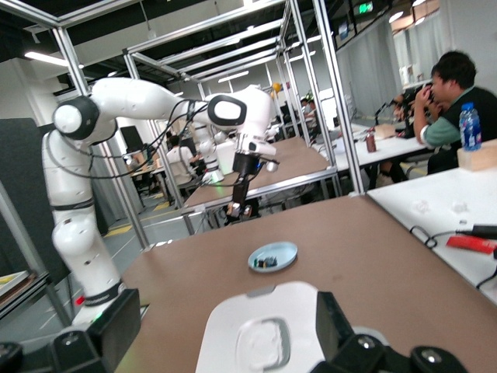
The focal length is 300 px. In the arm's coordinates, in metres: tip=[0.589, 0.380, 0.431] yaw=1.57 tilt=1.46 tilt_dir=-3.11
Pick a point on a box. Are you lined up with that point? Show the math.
Box: at (264, 333)
Going straight down, the gripper lands: below the picture
Offset right in the picture ~ -0.043 m
Offset up in the picture ~ 0.314 m
Picture right, in the arm's axes = (cos(yaw), sin(yaw)) = (cos(1.57), sin(1.57)) = (0.001, 1.000)
Picture up, in the arm's axes = (-sin(yaw), cos(yaw)) = (-1.000, 0.001)
Move = offset right * picture right + offset up * picture up = -0.043 * (0.001, 1.000) + 0.314 * (-1.000, 0.001) = (-0.314, -0.043) m
New position = tip + move = (0.589, 0.380) + (-0.314, -0.043) = (0.275, 0.337) m
Length of the move = sqrt((-0.314)**2 + (-0.043)**2) = 0.317 m
Lined up (within 0.02 m)? 0.317 >= 0.02, so no
